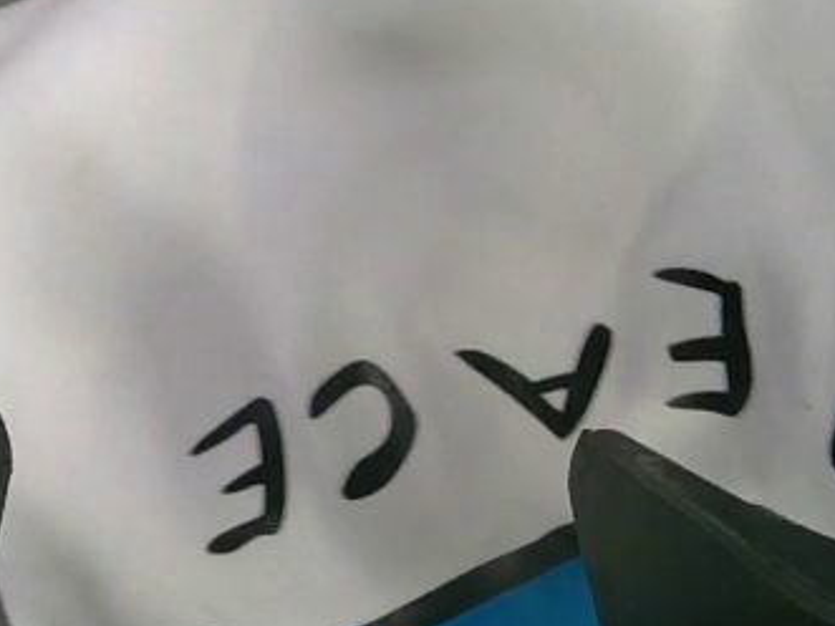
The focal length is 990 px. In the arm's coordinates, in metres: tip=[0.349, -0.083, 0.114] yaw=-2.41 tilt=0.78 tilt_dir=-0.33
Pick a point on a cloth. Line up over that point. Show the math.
Cloth: pixel (636, 79)
Where the gripper would land: (357, 403)
Gap right in the picture ≈ 0.043 m
Gap up in the picture ≈ 0.055 m
Picture right, in the arm's axes = (cos(yaw), sin(yaw)) = (cos(-2.41), sin(-2.41)) = (-0.744, -0.668)
Picture up, in the arm's axes = (-sin(yaw), cos(yaw)) = (0.668, -0.744)
Move = gap right × picture right + gap up × picture up = 0.043 × (-0.744, -0.668) + 0.055 × (0.668, -0.744) = (0.005, -0.070) m
New position = tip + move = (0.349, -0.083) + (0.005, -0.070) = (0.354, -0.153) m
Distance to move = √(0.005² + (-0.070)²) = 0.070 m
Lined up to begin with (within 0.02 m)? 0.070 ≥ 0.02, so no
